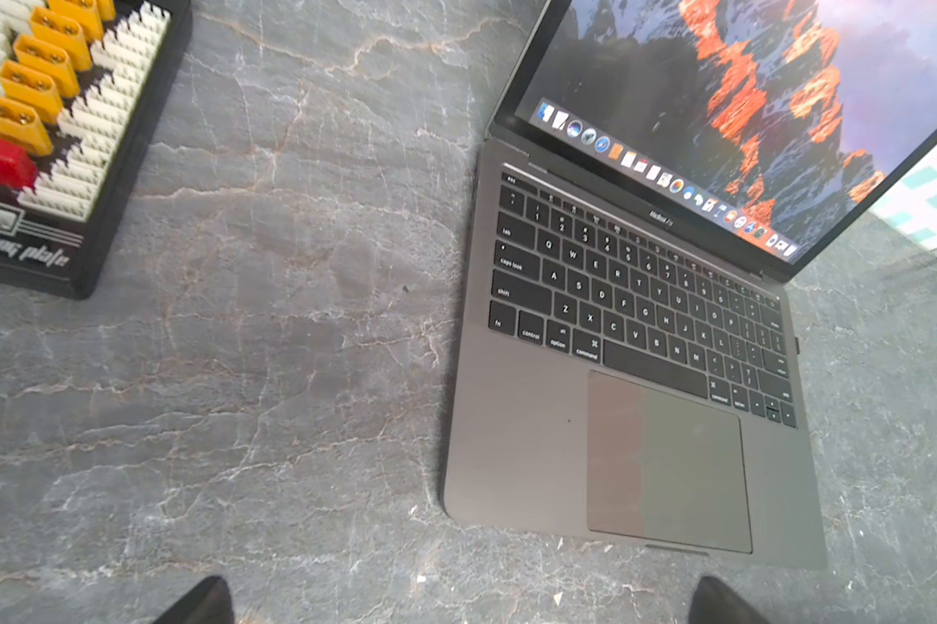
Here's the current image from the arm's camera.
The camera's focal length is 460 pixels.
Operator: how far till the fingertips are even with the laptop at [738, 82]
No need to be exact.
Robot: 26 cm
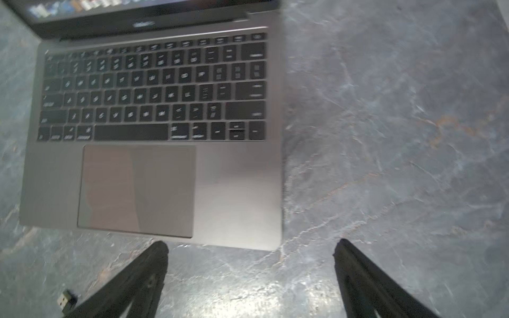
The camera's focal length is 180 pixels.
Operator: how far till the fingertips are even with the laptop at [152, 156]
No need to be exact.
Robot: 11 cm
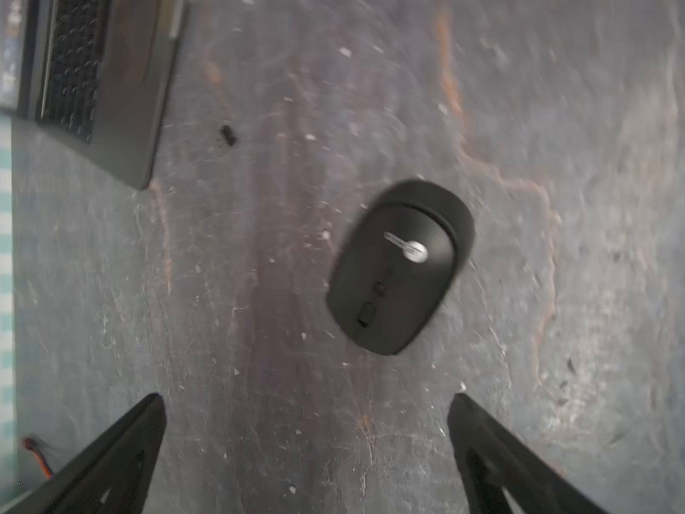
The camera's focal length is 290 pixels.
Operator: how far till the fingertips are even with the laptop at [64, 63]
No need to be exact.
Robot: 30 cm
